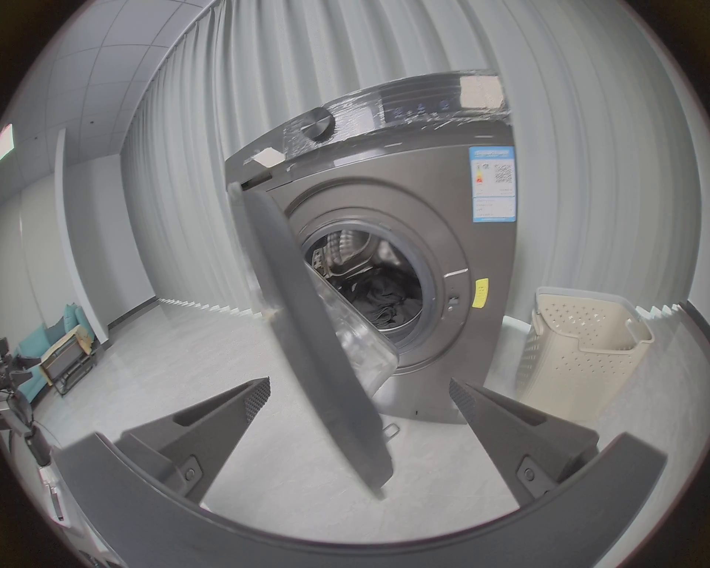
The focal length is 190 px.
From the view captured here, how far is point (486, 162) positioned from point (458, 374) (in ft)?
1.373

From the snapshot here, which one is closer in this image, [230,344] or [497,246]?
[497,246]

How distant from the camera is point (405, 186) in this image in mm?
271

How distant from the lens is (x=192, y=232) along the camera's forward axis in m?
1.325

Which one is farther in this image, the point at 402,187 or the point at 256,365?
the point at 256,365

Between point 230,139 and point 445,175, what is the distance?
1.291m

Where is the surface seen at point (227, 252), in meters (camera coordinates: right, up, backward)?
(-0.943, 0.234, -1.255)

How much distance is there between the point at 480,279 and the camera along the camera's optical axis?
0.287m

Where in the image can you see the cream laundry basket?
(570, 362)

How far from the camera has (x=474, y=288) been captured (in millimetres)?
296

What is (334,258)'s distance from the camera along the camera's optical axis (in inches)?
28.77

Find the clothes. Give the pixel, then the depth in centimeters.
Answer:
(377, 292), 56.9 centimeters

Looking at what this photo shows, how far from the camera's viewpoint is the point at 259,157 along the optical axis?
1.078 ft

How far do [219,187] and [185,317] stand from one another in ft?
4.921

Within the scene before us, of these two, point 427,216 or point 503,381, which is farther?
point 503,381

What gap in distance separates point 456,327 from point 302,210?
0.380 meters

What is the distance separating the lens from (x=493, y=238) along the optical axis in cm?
25.2

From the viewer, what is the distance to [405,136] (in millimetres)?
233

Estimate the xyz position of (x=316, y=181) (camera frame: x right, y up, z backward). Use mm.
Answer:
(-69, 183, -317)
